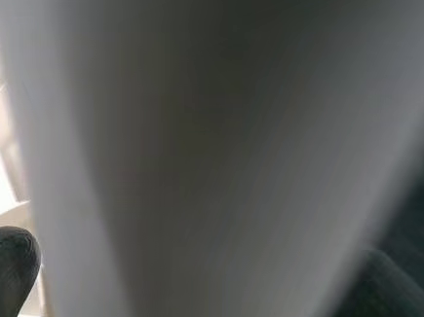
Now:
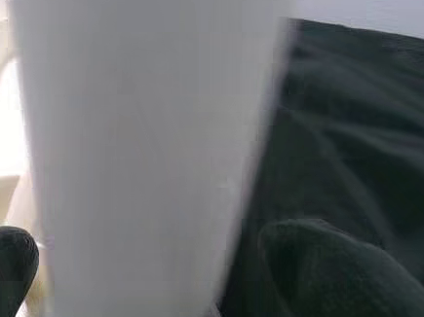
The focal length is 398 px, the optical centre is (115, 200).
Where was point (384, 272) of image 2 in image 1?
on the gripper
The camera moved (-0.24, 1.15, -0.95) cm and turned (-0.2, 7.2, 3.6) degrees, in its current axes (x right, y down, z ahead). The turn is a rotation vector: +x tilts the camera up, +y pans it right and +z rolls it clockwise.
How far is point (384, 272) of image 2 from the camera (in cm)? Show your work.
Match in image 1: it moves with the camera, so can't triangulate
Depth ~ 6.7 cm
